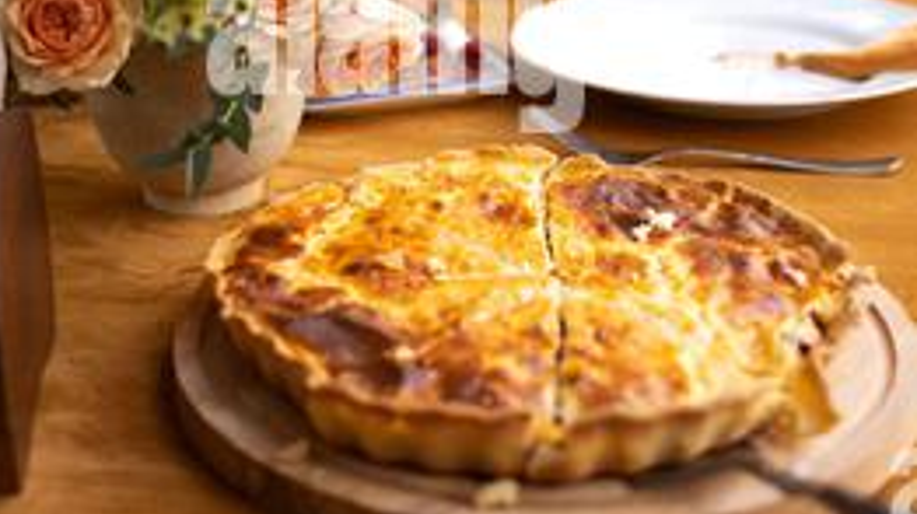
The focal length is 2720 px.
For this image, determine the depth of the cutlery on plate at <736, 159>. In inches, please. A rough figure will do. It's roughly 56 in from the lens.
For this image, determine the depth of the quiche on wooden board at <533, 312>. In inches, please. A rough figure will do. It's roughly 47 in from the lens.
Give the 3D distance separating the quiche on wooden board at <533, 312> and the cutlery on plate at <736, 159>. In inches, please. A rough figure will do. The distance is about 11 in.
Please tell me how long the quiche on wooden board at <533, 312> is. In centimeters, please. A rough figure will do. About 27 cm, I think.
